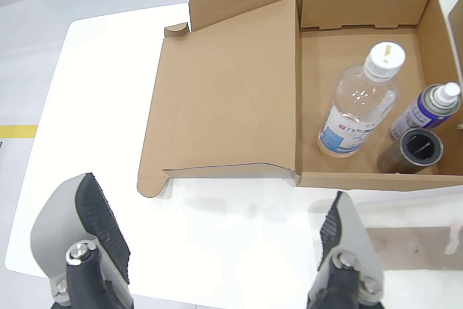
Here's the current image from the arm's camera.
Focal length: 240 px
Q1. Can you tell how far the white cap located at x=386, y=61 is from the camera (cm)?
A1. Maybe 20.1 cm.

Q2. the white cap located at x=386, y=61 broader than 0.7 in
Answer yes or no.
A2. Yes

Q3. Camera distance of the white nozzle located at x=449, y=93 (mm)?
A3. It's 250 mm away.

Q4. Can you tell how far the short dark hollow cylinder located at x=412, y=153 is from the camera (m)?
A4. 0.300 m.

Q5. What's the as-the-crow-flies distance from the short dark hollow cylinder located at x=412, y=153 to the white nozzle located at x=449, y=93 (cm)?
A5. The distance is about 7.9 cm.

